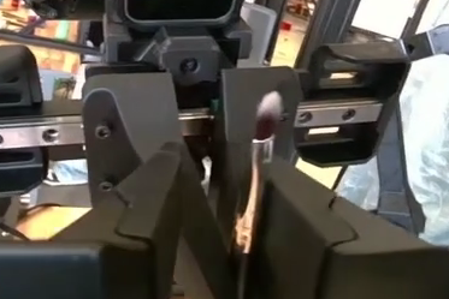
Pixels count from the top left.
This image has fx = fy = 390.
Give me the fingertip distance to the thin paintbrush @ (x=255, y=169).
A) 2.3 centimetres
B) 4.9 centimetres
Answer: A
